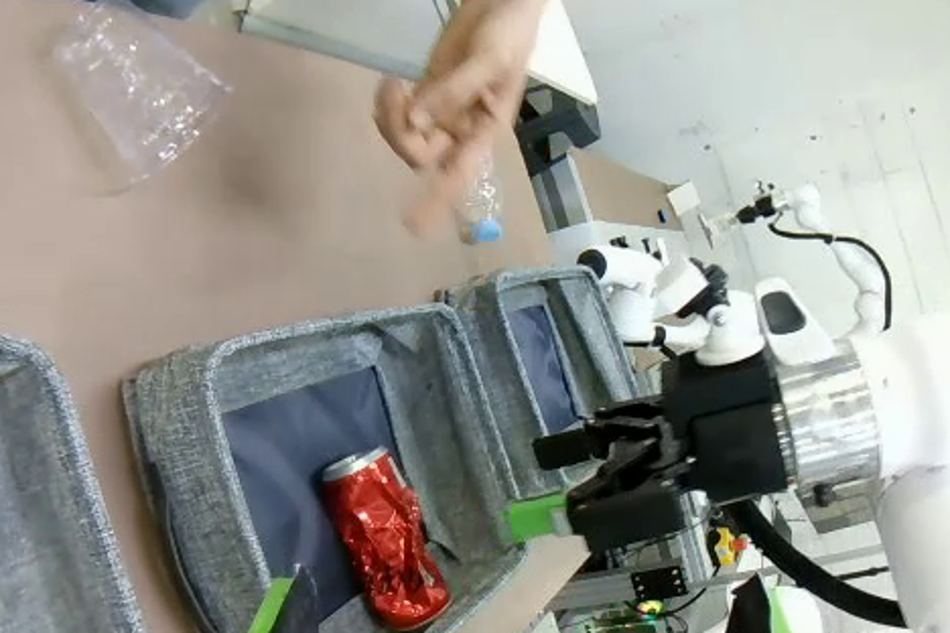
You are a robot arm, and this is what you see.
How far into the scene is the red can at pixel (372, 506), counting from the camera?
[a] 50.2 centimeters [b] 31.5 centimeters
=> [a]
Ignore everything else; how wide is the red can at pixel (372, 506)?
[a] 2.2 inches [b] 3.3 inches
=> [a]
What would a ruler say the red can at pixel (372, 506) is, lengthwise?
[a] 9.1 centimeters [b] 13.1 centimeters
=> [b]
